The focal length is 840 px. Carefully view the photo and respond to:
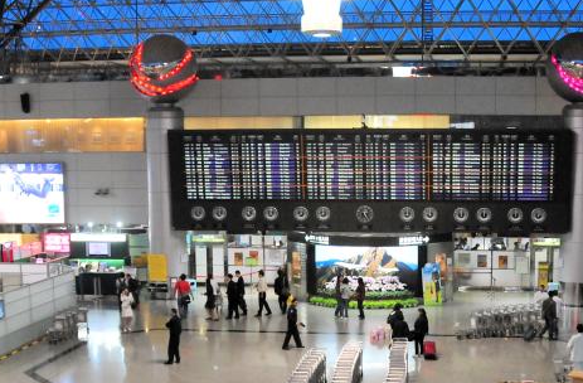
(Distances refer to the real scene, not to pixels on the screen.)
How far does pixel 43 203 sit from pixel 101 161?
251 centimetres

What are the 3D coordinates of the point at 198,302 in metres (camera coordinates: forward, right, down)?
(25.51, -2.79, 3.38)

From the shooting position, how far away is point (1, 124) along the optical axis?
98.6 feet

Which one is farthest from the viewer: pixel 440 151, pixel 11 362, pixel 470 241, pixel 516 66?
pixel 516 66

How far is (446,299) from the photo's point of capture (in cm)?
2441

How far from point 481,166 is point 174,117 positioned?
9.04m

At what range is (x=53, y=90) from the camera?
28710 millimetres

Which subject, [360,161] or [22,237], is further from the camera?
[22,237]

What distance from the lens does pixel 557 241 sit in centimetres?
2603

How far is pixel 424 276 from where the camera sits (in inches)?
940

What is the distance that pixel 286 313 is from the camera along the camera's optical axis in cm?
2160

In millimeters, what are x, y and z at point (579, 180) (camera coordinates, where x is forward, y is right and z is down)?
(21892, 7740, -307)

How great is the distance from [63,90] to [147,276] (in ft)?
23.0

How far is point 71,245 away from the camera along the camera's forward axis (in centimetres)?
2906

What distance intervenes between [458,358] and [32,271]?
11.7 m

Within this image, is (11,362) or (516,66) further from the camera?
(516,66)

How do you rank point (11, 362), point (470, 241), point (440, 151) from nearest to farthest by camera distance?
point (11, 362), point (440, 151), point (470, 241)

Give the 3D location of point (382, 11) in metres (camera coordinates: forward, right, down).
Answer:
(32.95, 3.56, -6.95)

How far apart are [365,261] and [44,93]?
12434mm

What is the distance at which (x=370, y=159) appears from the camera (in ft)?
75.0

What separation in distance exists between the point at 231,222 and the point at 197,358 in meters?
6.10

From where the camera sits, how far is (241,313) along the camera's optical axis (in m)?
23.4

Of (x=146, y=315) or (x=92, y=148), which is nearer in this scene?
(x=146, y=315)
